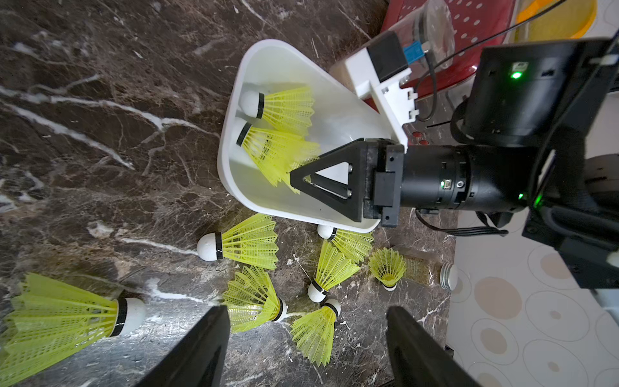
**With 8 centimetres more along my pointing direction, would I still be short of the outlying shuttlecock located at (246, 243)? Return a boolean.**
true

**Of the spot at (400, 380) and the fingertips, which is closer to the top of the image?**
The fingertips are closer to the top edge than the spot at (400, 380).

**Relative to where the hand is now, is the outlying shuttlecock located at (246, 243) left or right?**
Pretty sure it's left.

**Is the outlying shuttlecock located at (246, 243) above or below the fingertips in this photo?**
In the photo, the outlying shuttlecock located at (246, 243) is above the fingertips.

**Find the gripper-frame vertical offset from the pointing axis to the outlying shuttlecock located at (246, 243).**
Move the gripper 5.6 centimetres down.

